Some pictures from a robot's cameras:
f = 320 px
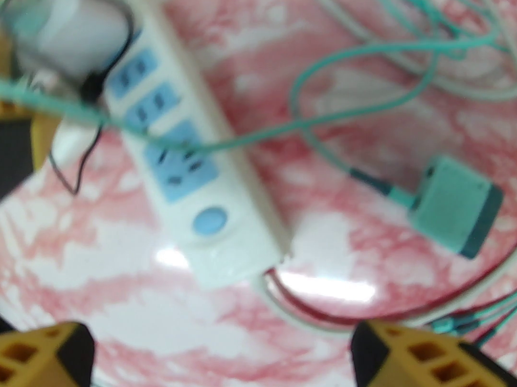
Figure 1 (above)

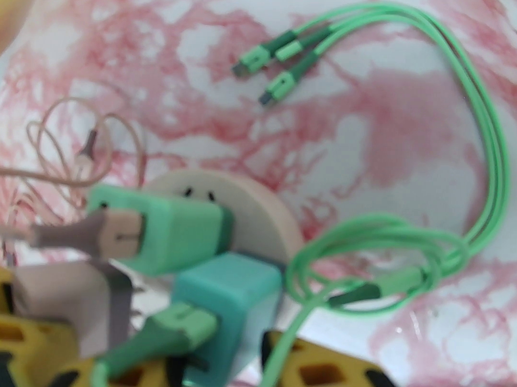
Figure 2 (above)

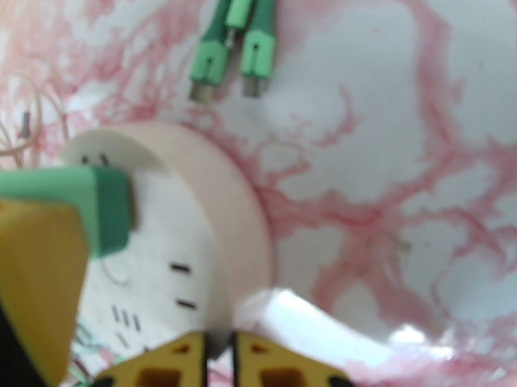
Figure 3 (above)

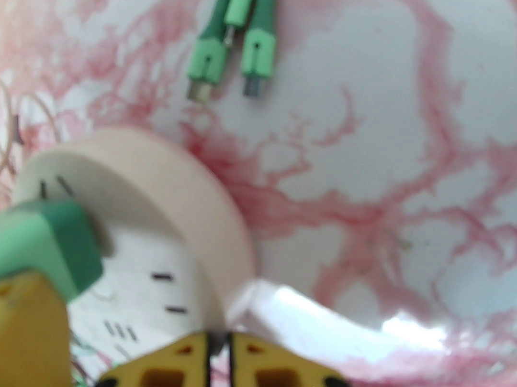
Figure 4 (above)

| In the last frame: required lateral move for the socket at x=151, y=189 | Left |
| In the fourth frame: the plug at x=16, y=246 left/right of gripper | Left |
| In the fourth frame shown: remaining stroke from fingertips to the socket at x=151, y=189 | 1.5 centimeters |
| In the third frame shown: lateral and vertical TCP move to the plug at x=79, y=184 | 3.9 centimeters left, 5.2 centimeters up |
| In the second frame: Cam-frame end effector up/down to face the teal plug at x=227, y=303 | Up |
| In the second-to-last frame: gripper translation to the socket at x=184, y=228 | 1.3 centimeters left, 3.6 centimeters up, 1.5 centimeters forward |
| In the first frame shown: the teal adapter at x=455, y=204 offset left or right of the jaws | 10.7 centimeters right |
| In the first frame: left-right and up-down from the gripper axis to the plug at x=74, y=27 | 7.2 centimeters left, 9.7 centimeters up |
